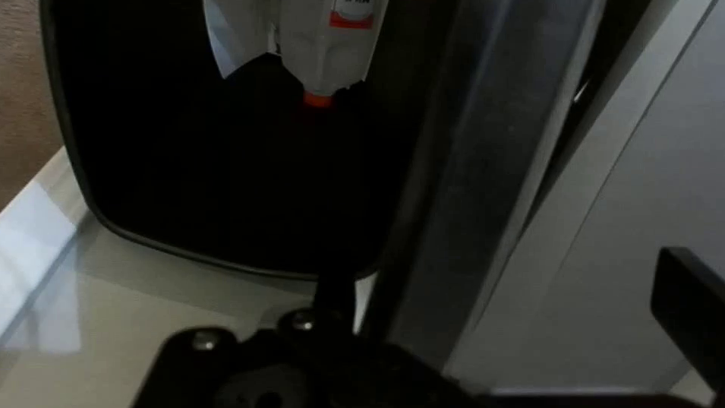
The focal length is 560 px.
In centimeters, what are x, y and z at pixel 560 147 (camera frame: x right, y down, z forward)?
(14.5, -4.2, 40.0)

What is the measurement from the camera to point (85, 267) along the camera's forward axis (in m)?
0.52

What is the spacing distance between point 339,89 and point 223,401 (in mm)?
665

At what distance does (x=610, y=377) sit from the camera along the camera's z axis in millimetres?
492

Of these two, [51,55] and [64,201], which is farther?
[64,201]

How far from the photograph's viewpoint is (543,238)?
0.42 meters

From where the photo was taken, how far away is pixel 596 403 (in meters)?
0.09

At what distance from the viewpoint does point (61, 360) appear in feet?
1.58

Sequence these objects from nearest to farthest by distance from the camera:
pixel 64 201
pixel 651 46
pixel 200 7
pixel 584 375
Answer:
pixel 651 46 → pixel 584 375 → pixel 64 201 → pixel 200 7

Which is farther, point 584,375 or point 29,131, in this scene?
point 29,131

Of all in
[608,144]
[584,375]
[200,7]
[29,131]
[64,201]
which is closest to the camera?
[608,144]

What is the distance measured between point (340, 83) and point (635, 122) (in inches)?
16.83

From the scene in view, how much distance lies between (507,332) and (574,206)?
0.424 feet

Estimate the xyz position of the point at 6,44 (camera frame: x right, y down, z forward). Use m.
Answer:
(-0.559, -0.251, 0.931)

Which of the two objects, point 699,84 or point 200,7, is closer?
point 699,84

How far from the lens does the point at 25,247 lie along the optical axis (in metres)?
0.50

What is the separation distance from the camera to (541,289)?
444mm

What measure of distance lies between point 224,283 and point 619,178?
1.210ft

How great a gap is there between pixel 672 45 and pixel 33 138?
40.20 inches

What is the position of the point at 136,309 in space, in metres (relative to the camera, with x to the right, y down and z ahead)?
(-0.202, 0.095, 0.514)

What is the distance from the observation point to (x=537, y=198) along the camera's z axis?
1.362ft

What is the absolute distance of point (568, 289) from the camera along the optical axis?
1.458ft

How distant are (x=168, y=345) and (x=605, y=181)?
362mm
